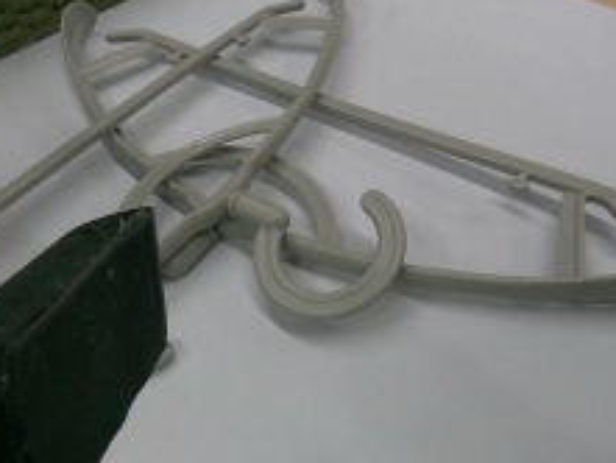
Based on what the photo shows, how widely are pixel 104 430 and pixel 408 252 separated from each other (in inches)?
7.97

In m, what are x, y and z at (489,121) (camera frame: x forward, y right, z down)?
(0.322, 0.100, -0.060)

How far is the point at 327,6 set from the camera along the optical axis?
1.395 feet

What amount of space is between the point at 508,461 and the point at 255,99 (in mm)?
242

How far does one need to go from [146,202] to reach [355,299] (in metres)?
0.130

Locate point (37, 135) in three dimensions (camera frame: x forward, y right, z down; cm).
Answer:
(36.0, -15.3, -5.6)

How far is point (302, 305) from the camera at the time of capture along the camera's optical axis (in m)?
0.242

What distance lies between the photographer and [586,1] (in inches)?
15.45

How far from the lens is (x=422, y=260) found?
26.5cm

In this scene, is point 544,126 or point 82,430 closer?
point 82,430

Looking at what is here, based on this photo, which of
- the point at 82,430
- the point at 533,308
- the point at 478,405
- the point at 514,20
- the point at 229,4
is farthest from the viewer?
the point at 229,4

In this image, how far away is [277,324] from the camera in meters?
0.253

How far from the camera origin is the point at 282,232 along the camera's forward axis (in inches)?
10.39

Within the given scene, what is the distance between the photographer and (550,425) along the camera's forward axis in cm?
20.9

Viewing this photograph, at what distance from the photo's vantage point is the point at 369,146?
0.319 metres

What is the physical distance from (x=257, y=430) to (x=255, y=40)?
10.55 inches

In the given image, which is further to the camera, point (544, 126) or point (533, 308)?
point (544, 126)

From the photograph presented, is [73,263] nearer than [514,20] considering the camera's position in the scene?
Yes

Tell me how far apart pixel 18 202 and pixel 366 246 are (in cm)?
18.1

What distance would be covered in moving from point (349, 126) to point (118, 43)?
19.0 cm

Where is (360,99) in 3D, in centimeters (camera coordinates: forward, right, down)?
(34.9, 3.1, -7.7)

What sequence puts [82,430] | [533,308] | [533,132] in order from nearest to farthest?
[82,430]
[533,308]
[533,132]

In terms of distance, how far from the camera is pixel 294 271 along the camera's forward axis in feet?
0.887
